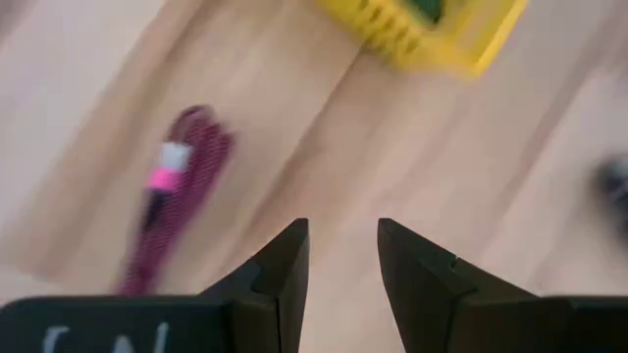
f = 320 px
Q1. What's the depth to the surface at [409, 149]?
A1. 7.3 inches.

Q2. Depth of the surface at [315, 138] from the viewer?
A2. 6.7 inches.

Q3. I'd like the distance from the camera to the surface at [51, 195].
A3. 5.7 inches.

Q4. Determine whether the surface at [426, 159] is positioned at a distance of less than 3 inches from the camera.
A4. No.

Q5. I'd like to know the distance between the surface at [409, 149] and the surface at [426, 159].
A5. 0.5 inches.

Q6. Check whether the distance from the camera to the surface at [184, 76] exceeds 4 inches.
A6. Yes.

